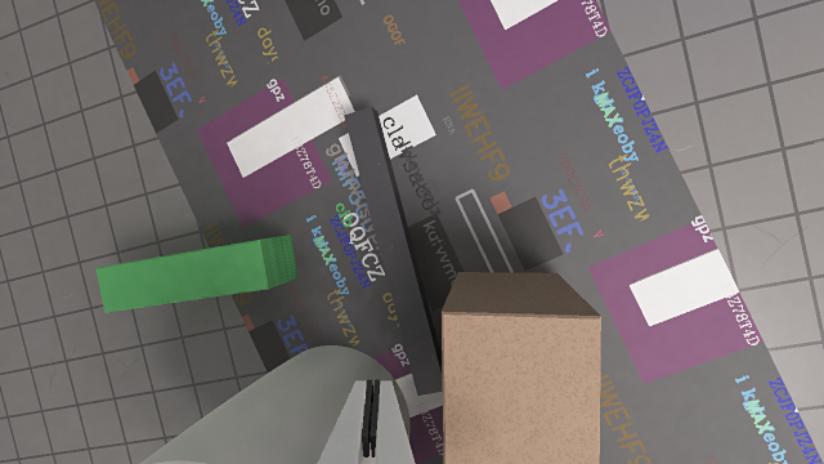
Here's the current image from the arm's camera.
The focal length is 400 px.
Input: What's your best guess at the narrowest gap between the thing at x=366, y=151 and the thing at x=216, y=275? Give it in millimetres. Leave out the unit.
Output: 51
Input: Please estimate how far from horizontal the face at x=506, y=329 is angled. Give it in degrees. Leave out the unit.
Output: 0
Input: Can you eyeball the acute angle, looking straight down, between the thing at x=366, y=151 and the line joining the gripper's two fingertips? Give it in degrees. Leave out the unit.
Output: 75
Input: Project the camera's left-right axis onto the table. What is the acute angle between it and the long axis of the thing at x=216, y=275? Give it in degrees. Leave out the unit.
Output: 10
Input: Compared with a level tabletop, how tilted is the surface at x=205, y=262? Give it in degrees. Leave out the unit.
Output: 0
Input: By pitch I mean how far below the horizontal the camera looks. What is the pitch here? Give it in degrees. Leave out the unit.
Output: 79
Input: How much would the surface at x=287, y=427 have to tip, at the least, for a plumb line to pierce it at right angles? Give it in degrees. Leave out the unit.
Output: 89
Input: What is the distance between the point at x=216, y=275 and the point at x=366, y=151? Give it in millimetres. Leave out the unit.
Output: 97
